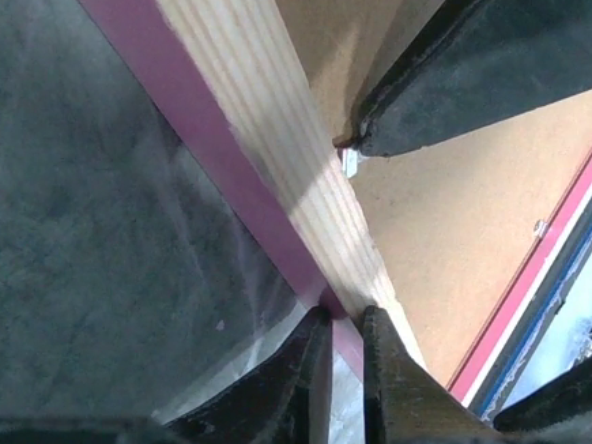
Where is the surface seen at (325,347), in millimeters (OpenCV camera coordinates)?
(6, 26, 122)

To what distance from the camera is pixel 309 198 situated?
0.348 ft

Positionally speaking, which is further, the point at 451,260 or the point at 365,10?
the point at 451,260

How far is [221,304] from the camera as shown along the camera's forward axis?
0.131 metres

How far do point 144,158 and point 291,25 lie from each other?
38 millimetres

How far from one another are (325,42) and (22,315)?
74 millimetres

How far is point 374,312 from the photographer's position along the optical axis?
0.134m

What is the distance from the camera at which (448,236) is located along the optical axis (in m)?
0.209

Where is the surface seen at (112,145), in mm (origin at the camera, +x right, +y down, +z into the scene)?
(-28, -12, 95)

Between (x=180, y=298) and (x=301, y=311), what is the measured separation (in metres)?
0.046

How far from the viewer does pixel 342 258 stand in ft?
0.403

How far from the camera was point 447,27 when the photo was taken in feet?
0.352

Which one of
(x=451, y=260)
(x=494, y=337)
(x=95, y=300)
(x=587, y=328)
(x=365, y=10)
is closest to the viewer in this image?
(x=95, y=300)

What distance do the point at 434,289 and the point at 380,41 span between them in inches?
4.42

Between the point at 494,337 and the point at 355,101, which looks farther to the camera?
the point at 494,337

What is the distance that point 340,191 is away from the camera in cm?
11.2

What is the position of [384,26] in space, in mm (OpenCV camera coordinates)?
(20, -44, 132)

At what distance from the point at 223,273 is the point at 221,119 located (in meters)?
0.049

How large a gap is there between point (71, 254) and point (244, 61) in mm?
42

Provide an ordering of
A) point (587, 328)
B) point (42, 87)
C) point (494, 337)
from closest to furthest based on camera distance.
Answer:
1. point (42, 87)
2. point (494, 337)
3. point (587, 328)

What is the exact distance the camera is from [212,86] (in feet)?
0.263

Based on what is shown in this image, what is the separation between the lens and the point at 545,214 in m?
0.290

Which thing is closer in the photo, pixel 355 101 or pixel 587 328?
pixel 355 101
